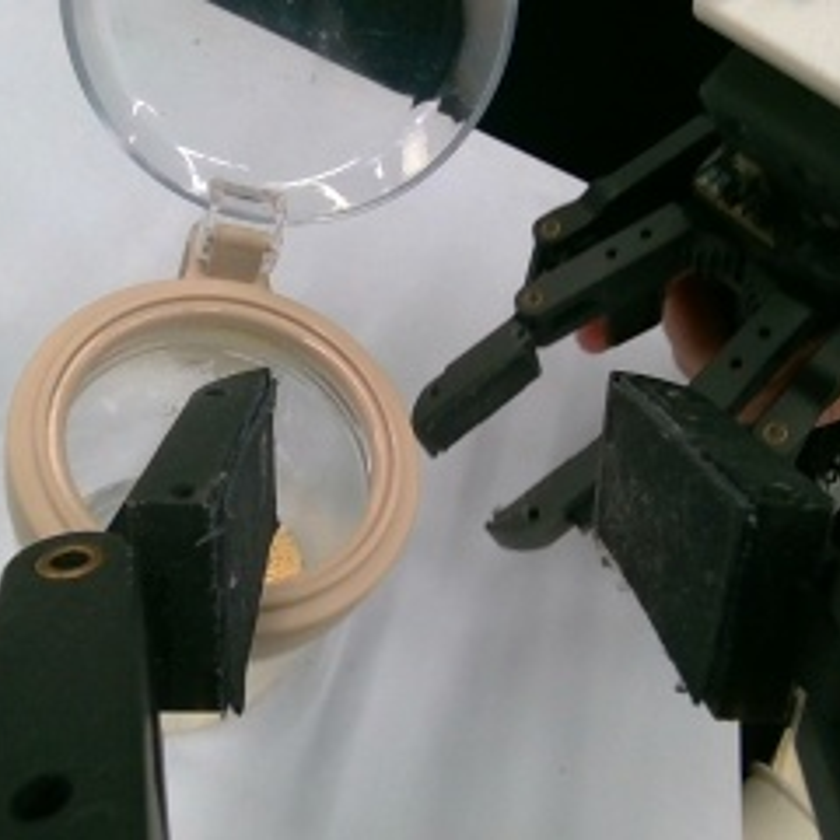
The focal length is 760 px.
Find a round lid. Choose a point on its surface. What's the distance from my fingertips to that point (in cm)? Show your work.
Where the fingertips would meet: at (433, 463), depth ≈ 11.2 cm
Round lid: at (288, 106), depth ≈ 15.4 cm
Ahead = object depth - fingertip depth = 15.4 - 11.2 = 4.2 cm
Right of the fingertips ≈ -2.5 cm
Down from the fingertips ≈ -7.0 cm
Distance = √(ahead² + right² + down²) = √(4.2² + (-2.5)² + (-7.0)²) = 8.5 cm
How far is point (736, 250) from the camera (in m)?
0.192
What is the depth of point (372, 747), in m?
0.219
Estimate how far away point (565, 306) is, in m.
0.207
